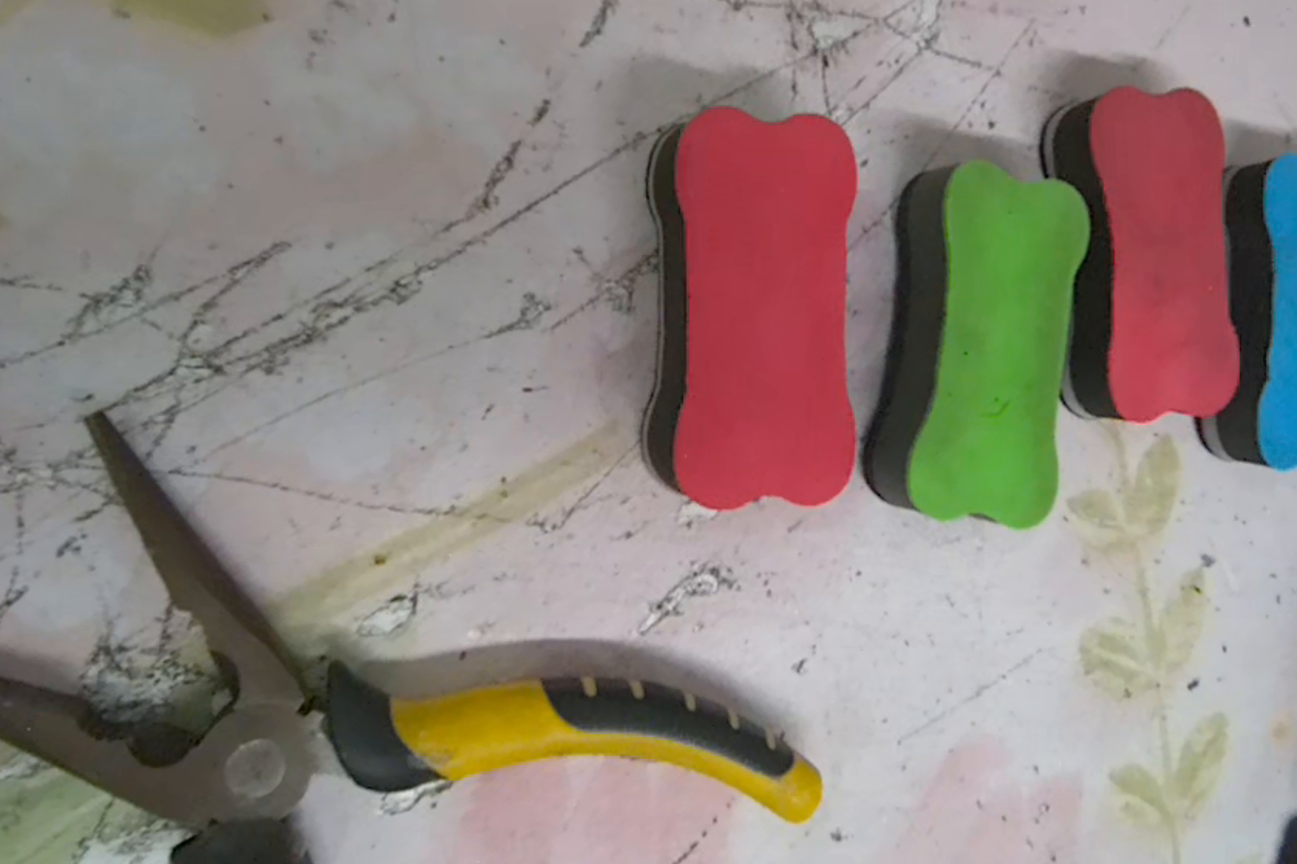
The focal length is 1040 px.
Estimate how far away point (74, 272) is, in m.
0.174
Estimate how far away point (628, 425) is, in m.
0.210
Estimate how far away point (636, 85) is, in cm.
21.2
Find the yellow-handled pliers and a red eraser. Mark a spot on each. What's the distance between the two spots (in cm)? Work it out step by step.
Yellow-handled pliers: at (211, 778), depth ≈ 17.0 cm
Red eraser: at (747, 184), depth ≈ 19.9 cm
Gap across the image ≈ 12.7 cm
Depth gap = 19.9 − 17.0 = 2.9 cm
Total distance = √(gap across the image² + depth gap²) = √(12.7² + 2.9²) = 13.0 cm
